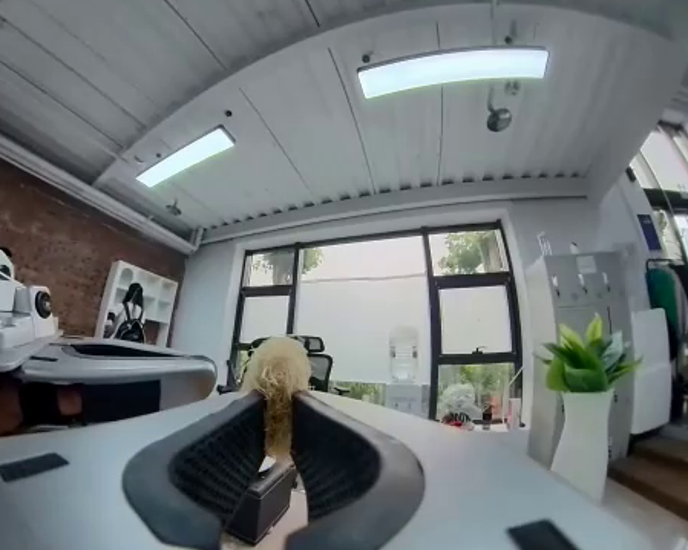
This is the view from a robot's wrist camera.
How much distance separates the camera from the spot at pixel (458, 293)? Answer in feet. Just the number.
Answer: 8.7
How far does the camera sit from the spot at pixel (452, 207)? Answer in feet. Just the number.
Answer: 8.7
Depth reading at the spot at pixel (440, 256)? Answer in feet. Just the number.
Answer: 9.3
